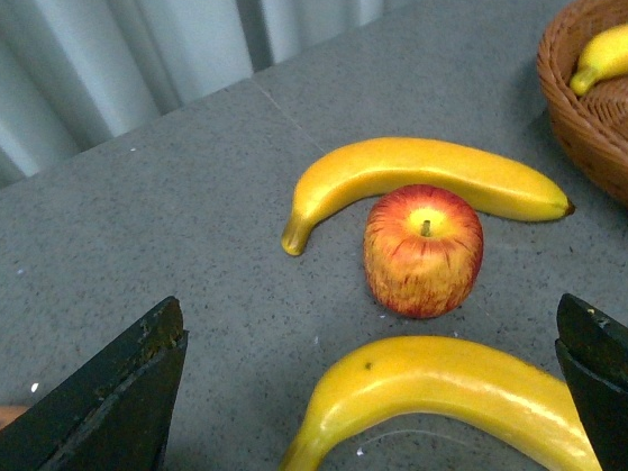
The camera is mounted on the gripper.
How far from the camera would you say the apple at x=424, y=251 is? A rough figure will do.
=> The camera is 23 centimetres from the apple at x=424, y=251.
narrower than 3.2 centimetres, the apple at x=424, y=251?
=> Nope
